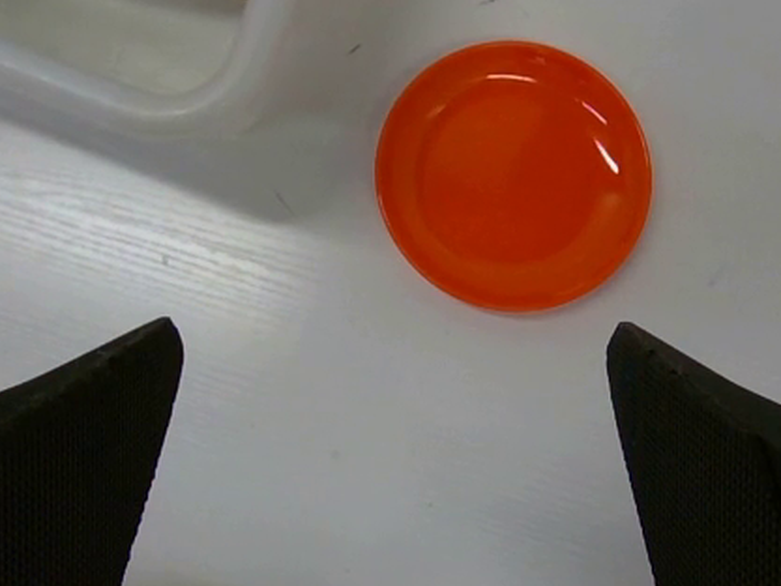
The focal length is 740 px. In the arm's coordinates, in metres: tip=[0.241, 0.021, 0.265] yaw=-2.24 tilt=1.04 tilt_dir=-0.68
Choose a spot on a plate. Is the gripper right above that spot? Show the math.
Plate: at (514, 171)
Going straight down, the gripper lands at: (402, 358)
Offset right in the image: about 0.060 m
Offset up in the image: about 0.103 m
Image right, in the arm's axes = (cos(yaw), sin(yaw)) = (cos(-2.24), sin(-2.24)) = (-0.620, -0.784)
Image up, in the arm's axes = (-sin(yaw), cos(yaw)) = (0.784, -0.620)
Move = offset right * image right + offset up * image up = 0.060 * (-0.620, -0.784) + 0.103 * (0.784, -0.620) = (0.044, -0.111) m
New position = tip + move = (0.241, 0.021) + (0.044, -0.111) = (0.285, -0.090) m
Distance to move = sqrt(0.044^2 + (-0.111)^2) = 0.119 m
Lined up (within 0.02 m)? 0.119 >= 0.02, so no
